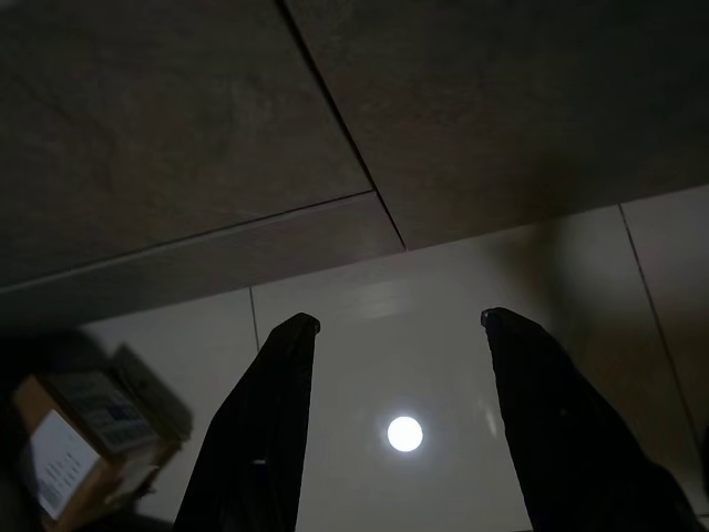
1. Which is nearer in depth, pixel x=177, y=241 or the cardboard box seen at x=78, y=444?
pixel x=177, y=241
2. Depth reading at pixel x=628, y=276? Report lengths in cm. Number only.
61.4
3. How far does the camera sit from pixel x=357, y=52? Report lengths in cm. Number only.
21.4
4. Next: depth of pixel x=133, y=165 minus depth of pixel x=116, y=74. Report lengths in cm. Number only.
8.1
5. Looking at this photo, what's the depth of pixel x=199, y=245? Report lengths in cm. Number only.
46.6
